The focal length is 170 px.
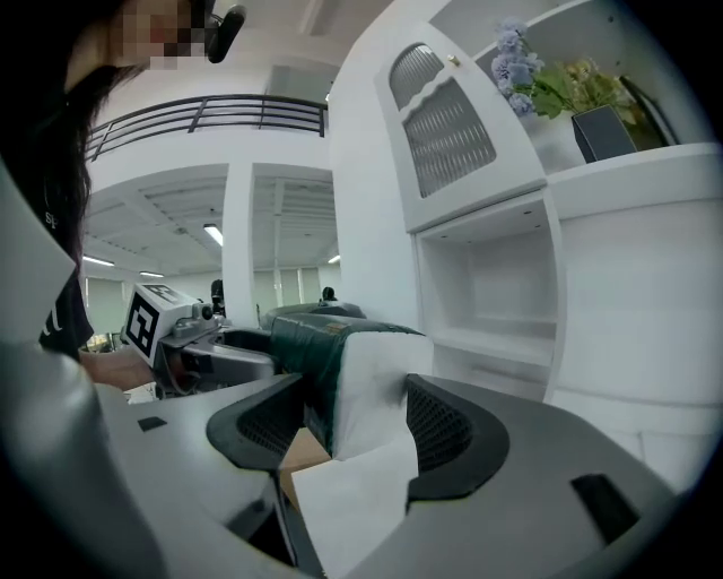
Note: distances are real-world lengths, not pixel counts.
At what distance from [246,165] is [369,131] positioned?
1.136m

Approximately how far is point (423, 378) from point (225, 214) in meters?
1.667

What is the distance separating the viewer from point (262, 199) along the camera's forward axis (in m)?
2.167

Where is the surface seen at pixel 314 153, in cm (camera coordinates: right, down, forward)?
(-48.4, -143.9, 149.5)

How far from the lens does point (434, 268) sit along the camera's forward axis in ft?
1.320

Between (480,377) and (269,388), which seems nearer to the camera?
(269,388)

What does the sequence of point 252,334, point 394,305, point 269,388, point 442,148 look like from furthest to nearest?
point 394,305
point 442,148
point 252,334
point 269,388

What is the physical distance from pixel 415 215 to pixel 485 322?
1.250 feet

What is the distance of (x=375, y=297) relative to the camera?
107.1cm

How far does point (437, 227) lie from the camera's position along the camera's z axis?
34.1 cm

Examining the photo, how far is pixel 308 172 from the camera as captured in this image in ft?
5.093

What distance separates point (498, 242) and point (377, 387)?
548 mm

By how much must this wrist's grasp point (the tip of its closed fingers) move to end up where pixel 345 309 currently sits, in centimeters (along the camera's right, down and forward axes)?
(-6.3, 3.8, 66.5)

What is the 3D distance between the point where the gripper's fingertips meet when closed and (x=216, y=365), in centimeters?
12.1

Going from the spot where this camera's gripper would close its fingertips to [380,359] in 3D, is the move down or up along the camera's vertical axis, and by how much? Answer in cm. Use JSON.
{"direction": "up", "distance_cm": 1.8}

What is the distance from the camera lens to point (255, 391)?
0.062 metres

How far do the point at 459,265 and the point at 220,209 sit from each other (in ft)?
10.862

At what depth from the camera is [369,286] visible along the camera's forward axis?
3.662 feet

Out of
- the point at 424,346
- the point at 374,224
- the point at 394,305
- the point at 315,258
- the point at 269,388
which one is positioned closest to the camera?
the point at 269,388

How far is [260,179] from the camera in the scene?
1537 mm

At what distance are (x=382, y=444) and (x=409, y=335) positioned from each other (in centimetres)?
7.2

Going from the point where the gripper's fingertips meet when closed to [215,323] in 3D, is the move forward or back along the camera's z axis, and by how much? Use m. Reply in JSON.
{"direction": "forward", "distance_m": 0.070}

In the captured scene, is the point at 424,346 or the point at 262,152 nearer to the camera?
the point at 424,346

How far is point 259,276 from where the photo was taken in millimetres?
5164

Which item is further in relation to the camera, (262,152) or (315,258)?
(315,258)

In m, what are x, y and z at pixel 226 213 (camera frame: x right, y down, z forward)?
(-1.093, -0.623, 1.117)

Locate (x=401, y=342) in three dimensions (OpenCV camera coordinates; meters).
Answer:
(0.022, 0.028, 0.089)
